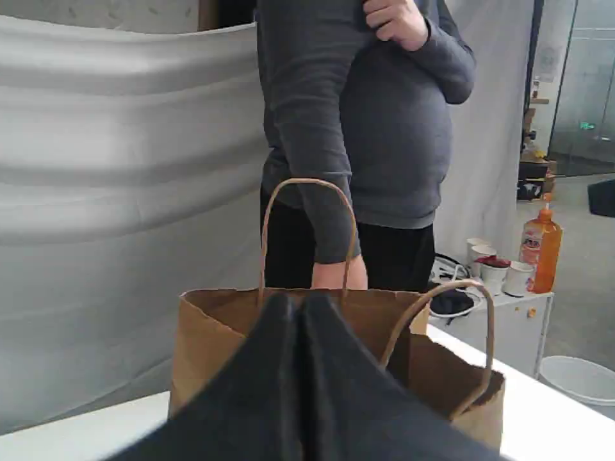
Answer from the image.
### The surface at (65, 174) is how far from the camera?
1.08 metres or so.

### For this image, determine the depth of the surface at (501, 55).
It's 1.92 metres away.

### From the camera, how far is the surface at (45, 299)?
1.14 metres.

